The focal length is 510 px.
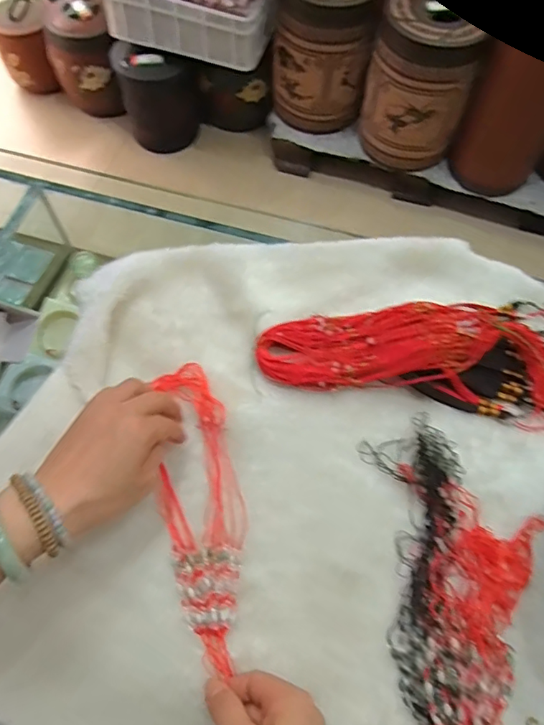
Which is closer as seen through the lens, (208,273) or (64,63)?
(208,273)

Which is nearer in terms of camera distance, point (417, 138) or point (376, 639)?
point (376, 639)

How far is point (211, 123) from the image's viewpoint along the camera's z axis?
6.002ft

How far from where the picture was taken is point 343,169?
1740mm

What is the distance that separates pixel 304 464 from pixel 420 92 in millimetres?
1307

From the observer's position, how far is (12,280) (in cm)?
68.4

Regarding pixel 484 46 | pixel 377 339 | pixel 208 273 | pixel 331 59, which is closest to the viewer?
pixel 377 339

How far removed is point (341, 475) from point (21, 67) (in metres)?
2.041

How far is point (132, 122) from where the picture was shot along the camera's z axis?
5.959 feet

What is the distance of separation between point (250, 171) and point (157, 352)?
146.9 centimetres

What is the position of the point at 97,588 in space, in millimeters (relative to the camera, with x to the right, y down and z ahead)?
(-144, 187, 421)

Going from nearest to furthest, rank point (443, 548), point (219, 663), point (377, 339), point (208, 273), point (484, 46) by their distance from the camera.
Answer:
point (219, 663) < point (443, 548) < point (377, 339) < point (208, 273) < point (484, 46)

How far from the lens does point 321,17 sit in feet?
4.628

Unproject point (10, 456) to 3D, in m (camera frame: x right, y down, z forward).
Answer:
(-0.232, 0.083, 0.452)

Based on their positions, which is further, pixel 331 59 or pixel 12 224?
pixel 331 59

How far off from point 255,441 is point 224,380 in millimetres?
67

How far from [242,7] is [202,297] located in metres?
1.289

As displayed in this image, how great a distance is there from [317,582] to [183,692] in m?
0.131

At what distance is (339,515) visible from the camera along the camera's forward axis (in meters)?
0.445

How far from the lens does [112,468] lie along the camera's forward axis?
36.3cm

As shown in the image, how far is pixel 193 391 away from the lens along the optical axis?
0.488m

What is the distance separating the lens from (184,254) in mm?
548

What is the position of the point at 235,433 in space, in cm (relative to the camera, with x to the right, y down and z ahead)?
(-3.3, 6.5, 46.7)
